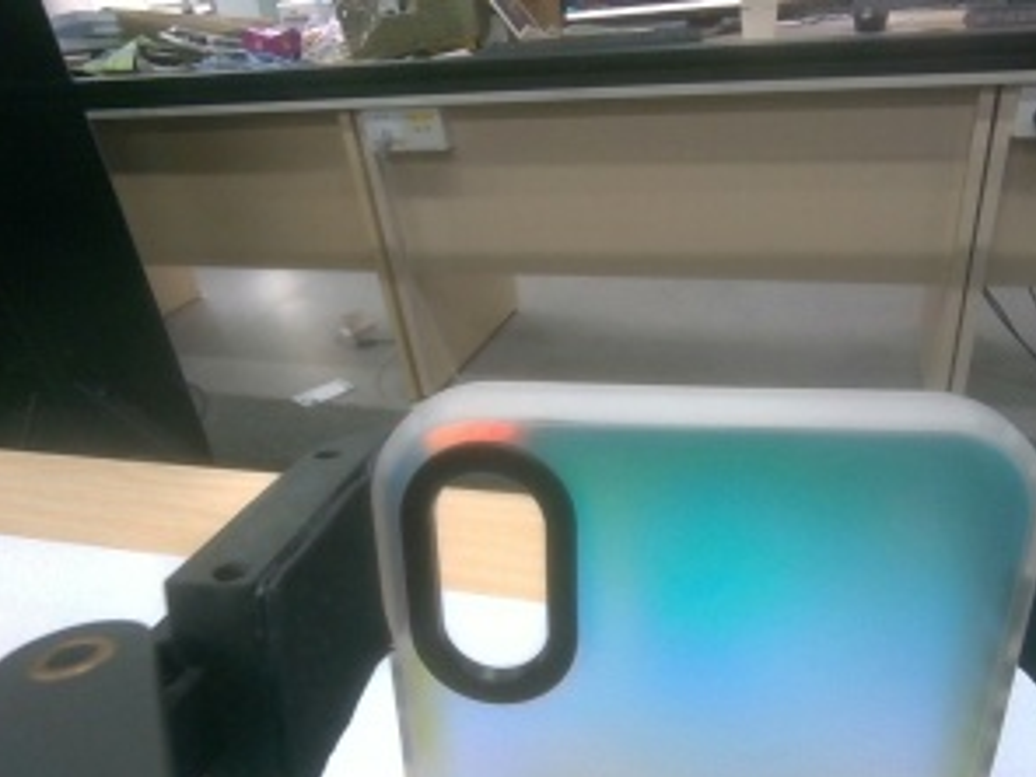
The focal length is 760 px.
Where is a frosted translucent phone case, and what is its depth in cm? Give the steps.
Position in the image: (806, 533)
Endpoints: (390, 612), (1027, 612)
Size in the image = 1027 - 390 = 637 px
Actual size: about 6.2 cm
Distance = focal length * actual size / size in the image = 760 * 6.2 / 637 = 7.4 cm
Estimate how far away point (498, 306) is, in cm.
212.7
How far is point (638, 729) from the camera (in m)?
0.079
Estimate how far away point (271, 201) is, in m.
1.626
